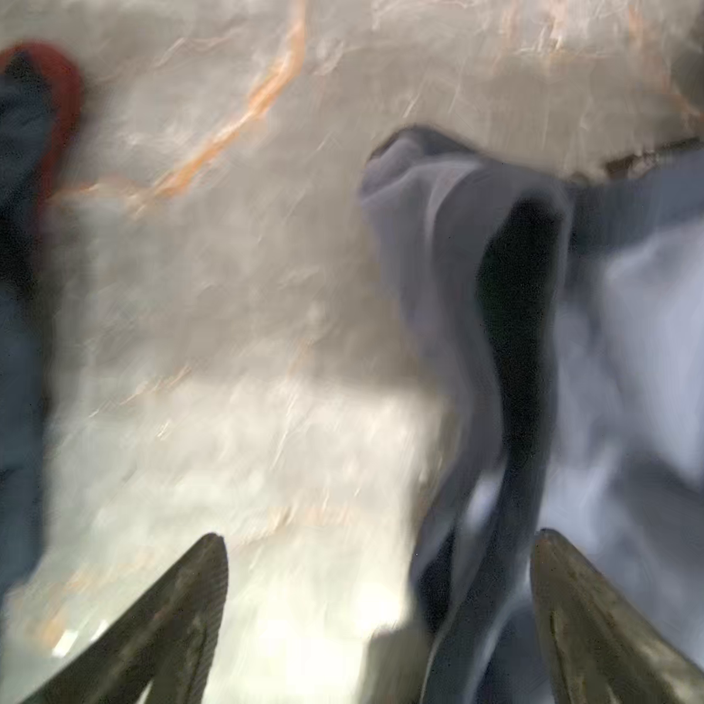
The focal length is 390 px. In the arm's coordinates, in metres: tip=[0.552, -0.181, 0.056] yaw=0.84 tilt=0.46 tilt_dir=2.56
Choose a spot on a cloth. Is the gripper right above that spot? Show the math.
Cloth: at (679, 333)
Spot straight below the gripper: (384, 501)
Gap right in the picture ~ 0.082 m
Gap up in the picture ~ 0.052 m
Picture right, in the arm's axes = (cos(yaw), sin(yaw)) = (cos(0.84), sin(0.84)) = (0.667, 0.745)
Picture up, in the arm's axes = (-sin(yaw), cos(yaw)) = (-0.745, 0.667)
Move = gap right * picture right + gap up * picture up = 0.082 * (0.667, 0.745) + 0.052 * (-0.745, 0.667) = (0.016, 0.096) m
Goal = tip + move = (0.552, -0.181) + (0.016, 0.096) = (0.568, -0.085) m
Distance to move = sqrt(0.016**2 + 0.096**2) = 0.097 m
Lined up (within 0.02 m)? 0.097 >= 0.02, so no
